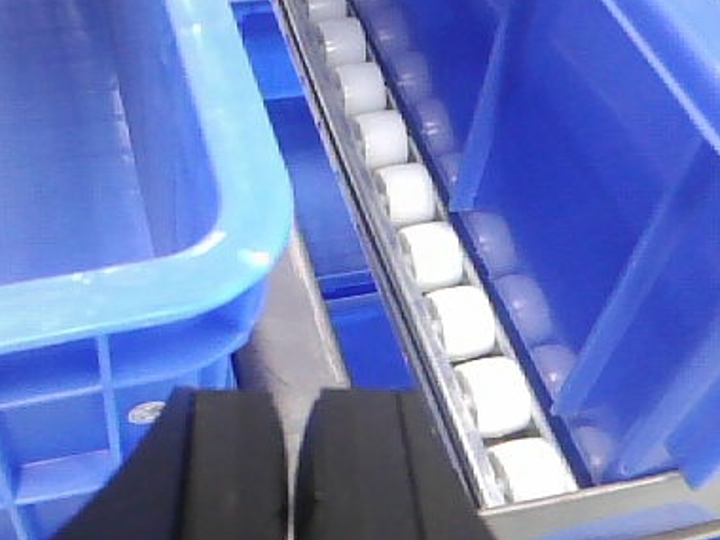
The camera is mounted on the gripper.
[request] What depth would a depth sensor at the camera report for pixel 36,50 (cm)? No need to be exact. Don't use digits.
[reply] Forty-four centimetres.
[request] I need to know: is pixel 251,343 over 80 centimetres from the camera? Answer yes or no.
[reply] No.
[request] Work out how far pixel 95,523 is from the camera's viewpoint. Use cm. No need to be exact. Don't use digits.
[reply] Eight centimetres.
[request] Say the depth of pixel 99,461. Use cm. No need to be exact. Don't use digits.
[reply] Twenty-three centimetres.
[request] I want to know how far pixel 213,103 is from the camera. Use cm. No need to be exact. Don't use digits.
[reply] Twenty-one centimetres.
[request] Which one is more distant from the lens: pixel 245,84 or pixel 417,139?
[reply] Pixel 417,139.
